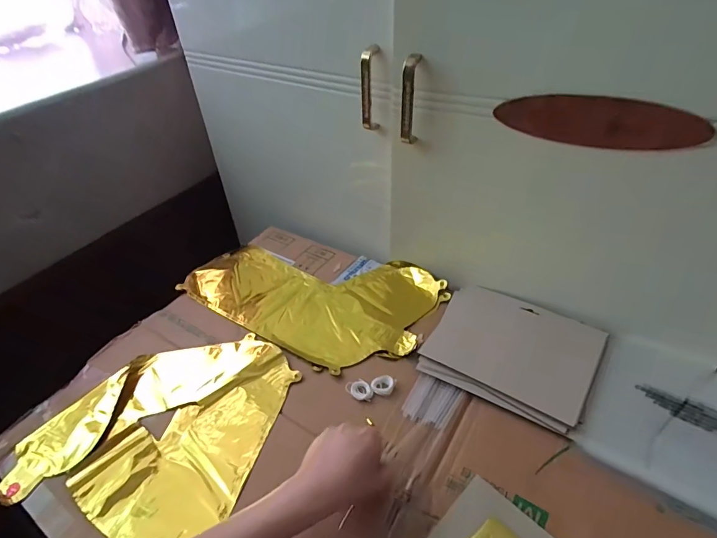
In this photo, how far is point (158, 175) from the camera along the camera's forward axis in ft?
3.56

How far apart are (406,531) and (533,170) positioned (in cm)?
54.5

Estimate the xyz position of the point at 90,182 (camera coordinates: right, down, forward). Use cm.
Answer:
(-59.0, -18.5, 87.2)

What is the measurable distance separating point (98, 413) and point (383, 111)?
0.56 m

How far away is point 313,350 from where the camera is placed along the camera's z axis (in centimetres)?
56.5

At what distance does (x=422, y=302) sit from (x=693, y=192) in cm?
38.1

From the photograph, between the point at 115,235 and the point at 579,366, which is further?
the point at 115,235

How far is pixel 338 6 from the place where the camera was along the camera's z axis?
62.19 inches

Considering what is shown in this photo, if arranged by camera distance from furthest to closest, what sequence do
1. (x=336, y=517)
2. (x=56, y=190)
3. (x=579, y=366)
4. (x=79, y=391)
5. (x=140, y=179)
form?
(x=140, y=179)
(x=56, y=190)
(x=579, y=366)
(x=79, y=391)
(x=336, y=517)

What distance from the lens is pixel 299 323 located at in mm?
614

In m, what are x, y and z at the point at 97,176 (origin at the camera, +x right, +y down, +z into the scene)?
(-0.582, -0.203, 0.888)

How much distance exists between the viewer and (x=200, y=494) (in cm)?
42.6

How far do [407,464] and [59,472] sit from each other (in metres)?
0.41

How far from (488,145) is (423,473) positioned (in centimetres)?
49.4

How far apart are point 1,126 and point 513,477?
0.84 m

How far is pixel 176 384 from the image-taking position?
52.2cm

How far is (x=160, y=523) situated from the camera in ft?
1.32

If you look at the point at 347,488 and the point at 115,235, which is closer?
the point at 347,488

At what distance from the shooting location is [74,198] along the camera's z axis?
2.771 ft

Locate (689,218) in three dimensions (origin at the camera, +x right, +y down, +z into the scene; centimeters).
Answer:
(44.4, -6.3, 60.3)

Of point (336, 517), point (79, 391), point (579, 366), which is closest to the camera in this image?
point (336, 517)

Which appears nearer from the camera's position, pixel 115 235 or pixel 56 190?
pixel 56 190

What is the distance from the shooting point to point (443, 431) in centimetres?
47.5
